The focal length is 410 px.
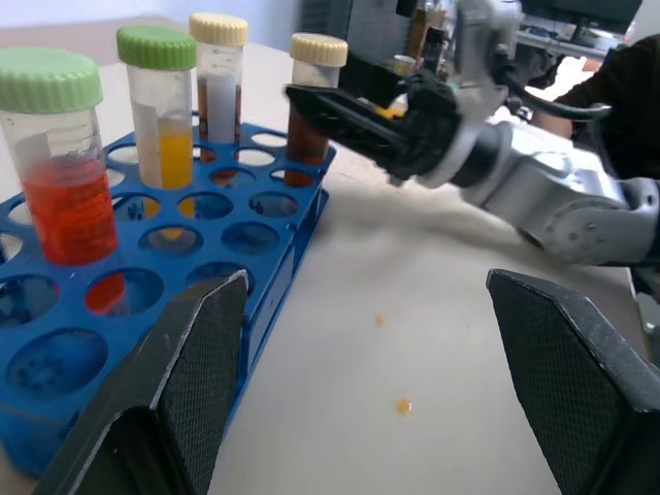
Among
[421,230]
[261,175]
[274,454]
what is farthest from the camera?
[421,230]

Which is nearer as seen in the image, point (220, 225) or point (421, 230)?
point (220, 225)

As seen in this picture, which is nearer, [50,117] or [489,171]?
[50,117]

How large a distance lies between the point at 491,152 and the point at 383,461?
207 mm

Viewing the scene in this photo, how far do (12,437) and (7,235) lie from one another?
9.3 centimetres

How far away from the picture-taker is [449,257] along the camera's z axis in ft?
0.96

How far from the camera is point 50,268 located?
16.5 cm

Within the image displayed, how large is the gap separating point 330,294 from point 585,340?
18.3 centimetres

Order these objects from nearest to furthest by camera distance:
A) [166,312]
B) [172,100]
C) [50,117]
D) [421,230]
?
[166,312] → [50,117] → [172,100] → [421,230]

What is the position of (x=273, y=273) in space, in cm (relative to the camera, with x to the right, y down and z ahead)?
(-2.6, 1.1, 18.5)

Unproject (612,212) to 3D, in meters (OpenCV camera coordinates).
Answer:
(0.181, -0.023, 0.264)

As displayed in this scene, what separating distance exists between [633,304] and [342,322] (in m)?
0.21

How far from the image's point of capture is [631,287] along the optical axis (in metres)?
0.30

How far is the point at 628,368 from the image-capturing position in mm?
62

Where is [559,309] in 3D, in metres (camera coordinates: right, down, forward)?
(0.041, 0.011, 0.073)

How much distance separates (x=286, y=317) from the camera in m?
0.23

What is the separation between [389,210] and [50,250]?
0.24 m

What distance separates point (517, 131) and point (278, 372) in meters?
0.23

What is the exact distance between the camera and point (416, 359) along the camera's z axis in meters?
0.21

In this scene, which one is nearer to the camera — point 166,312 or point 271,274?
point 166,312

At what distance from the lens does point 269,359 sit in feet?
0.65

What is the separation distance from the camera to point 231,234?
0.690 feet

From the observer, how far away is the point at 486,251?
12.13 inches
